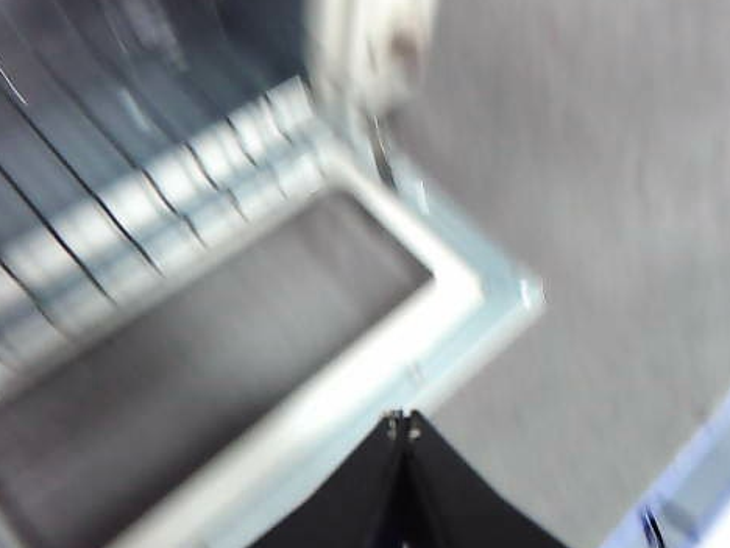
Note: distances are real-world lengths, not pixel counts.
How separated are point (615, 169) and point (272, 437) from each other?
29.8cm

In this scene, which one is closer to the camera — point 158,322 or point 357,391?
point 357,391

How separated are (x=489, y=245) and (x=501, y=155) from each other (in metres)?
0.078

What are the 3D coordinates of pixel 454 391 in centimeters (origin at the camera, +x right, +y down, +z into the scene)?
(4.9, 6.4, 38.1)

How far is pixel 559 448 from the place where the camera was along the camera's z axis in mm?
370

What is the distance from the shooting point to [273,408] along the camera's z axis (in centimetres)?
36.8

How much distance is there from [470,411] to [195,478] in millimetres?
144

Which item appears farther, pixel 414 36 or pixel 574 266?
pixel 574 266

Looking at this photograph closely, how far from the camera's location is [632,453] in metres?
0.372

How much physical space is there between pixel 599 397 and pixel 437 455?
30.6 cm

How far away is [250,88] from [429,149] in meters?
0.127

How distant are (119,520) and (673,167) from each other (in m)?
0.401

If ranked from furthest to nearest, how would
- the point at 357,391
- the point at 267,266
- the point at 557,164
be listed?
the point at 557,164 → the point at 267,266 → the point at 357,391

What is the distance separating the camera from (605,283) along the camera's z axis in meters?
0.425

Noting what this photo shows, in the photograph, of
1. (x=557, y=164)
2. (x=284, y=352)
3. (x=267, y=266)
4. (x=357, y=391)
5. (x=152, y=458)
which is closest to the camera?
(x=357, y=391)

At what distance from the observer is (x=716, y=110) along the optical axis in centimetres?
50.9

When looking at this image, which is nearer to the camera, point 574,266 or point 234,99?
point 234,99

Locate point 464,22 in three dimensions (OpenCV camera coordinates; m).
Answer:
(0.073, -0.184, 0.521)

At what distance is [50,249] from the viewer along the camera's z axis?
33.1 centimetres

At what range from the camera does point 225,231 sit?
408 mm

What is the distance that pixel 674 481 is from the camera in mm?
366

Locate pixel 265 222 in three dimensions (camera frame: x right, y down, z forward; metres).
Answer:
(-0.058, -0.030, 0.423)

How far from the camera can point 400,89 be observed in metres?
0.428
